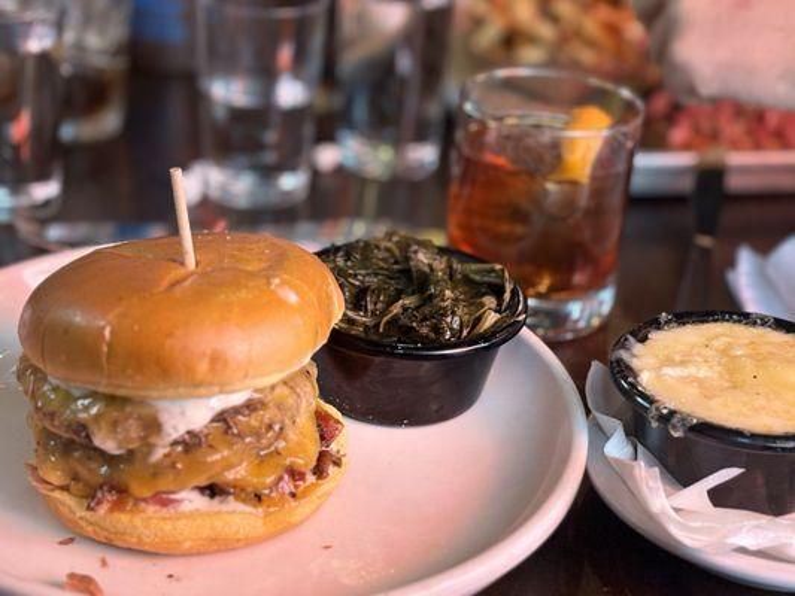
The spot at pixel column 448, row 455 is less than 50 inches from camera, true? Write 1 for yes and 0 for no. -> 1
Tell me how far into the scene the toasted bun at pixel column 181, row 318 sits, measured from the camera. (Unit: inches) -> It's about 22 inches away.
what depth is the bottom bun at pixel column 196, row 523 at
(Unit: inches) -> I'd estimate 23 inches.
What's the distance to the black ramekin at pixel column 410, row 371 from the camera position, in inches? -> About 26 inches.
